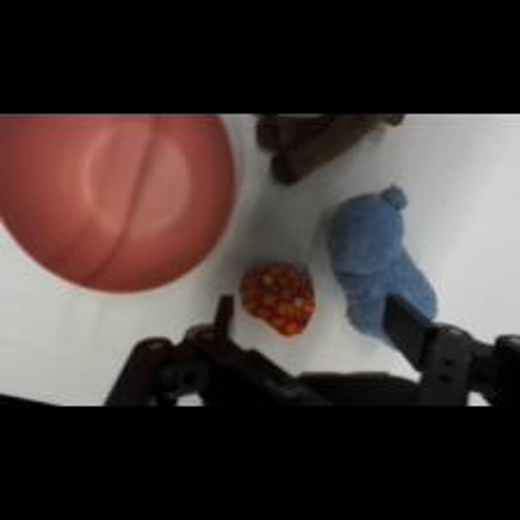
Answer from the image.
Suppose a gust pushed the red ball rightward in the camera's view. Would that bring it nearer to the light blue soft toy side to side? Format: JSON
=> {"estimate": "yes"}
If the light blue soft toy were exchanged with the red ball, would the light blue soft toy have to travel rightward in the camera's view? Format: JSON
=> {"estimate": "no"}
